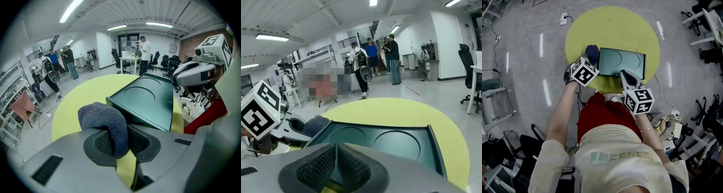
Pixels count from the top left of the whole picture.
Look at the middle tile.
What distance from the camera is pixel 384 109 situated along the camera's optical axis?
1.476 ft

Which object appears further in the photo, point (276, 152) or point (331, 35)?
point (331, 35)

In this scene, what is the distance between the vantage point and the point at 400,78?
3439mm

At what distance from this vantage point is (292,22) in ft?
5.94

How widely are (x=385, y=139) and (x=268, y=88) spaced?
0.26m

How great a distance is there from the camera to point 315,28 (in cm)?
283.0

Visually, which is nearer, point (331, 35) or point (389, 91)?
point (389, 91)

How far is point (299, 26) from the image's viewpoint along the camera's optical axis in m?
2.20

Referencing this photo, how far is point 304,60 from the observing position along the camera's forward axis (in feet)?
10.98

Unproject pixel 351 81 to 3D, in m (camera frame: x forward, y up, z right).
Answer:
(3.062, 0.530, -0.343)

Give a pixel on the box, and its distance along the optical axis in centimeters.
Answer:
(397,144), 15.6 centimeters

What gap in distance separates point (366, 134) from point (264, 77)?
705.9cm

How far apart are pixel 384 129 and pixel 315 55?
4.11 m

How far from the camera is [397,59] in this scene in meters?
3.11

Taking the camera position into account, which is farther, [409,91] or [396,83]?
[396,83]

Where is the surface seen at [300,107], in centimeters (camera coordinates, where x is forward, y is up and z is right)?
(281.9, -40.1, -226.5)

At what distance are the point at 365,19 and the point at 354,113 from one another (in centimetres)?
418.1

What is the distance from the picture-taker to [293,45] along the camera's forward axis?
3279 millimetres
